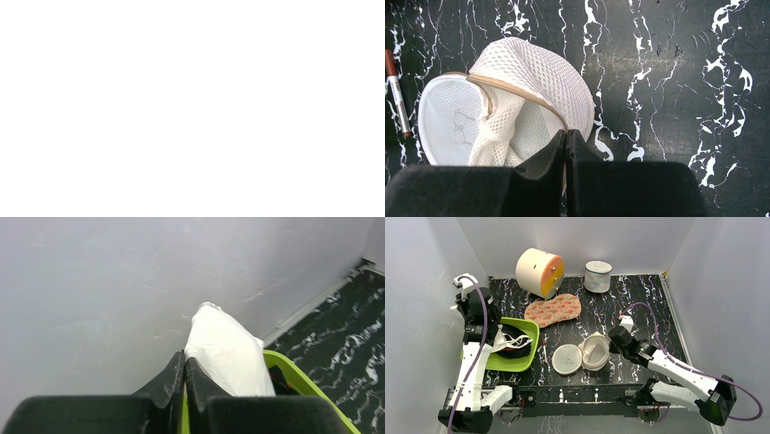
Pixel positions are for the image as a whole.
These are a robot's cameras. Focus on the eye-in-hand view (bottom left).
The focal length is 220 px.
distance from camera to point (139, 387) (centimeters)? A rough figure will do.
Somewhere near 43 cm.

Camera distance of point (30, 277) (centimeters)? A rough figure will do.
The camera is 21 cm from point (30, 277).

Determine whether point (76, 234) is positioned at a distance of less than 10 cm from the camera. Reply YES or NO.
NO

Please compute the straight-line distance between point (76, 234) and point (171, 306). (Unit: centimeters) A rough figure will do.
I'd say 16 cm.

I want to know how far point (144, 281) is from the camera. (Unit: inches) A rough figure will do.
Depth: 11 in.

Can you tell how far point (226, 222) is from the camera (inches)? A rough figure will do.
It's roughly 11 in from the lens.

